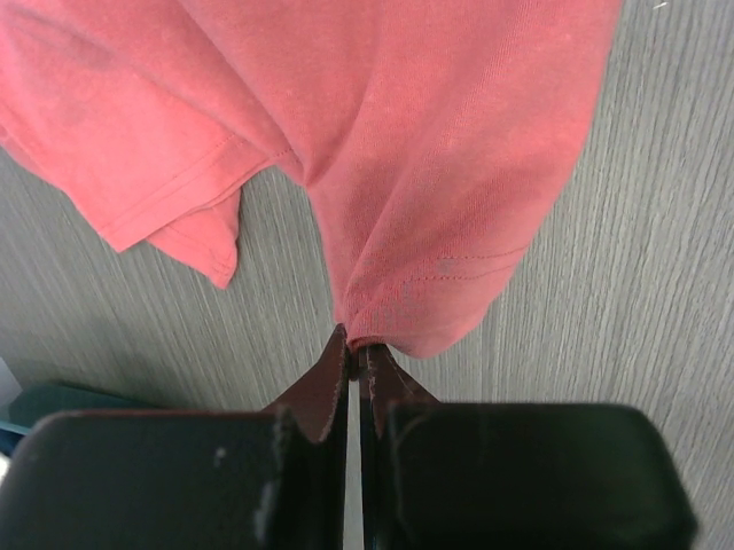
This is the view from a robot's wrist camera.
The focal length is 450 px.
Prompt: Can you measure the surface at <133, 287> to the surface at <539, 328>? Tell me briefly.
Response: The distance of the surface at <133, 287> from the surface at <539, 328> is about 0.281 meters.

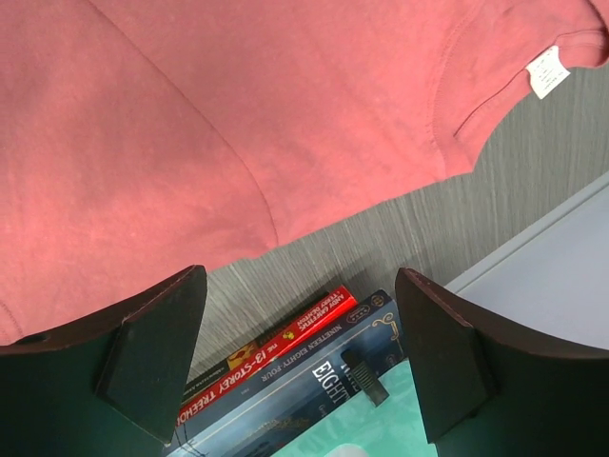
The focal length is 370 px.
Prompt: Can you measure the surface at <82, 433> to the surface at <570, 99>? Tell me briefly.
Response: The distance of the surface at <82, 433> from the surface at <570, 99> is about 0.398 meters.

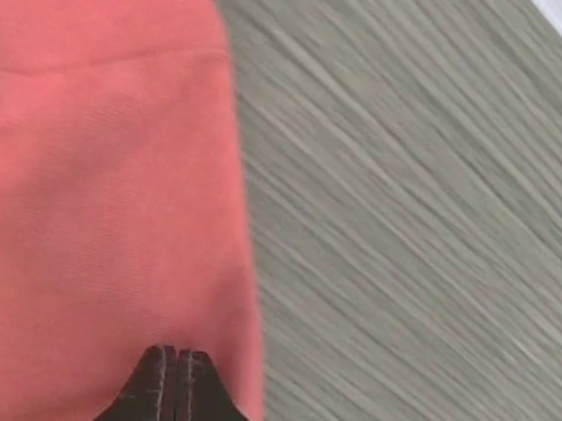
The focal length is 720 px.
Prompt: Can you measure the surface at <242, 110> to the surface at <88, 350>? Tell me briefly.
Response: The distance of the surface at <242, 110> from the surface at <88, 350> is about 0.062 meters.

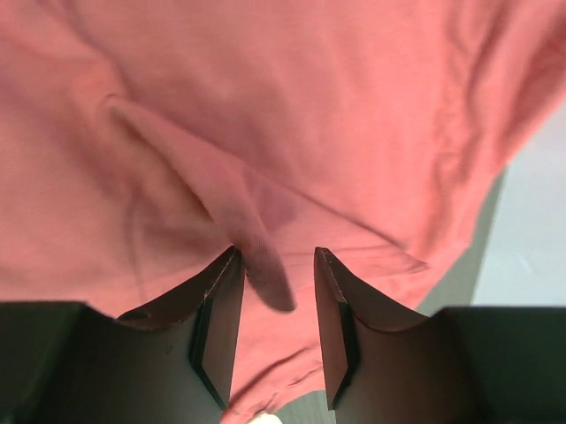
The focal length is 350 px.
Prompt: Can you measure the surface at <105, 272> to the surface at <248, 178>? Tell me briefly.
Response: The distance of the surface at <105, 272> from the surface at <248, 178> is about 0.070 meters.

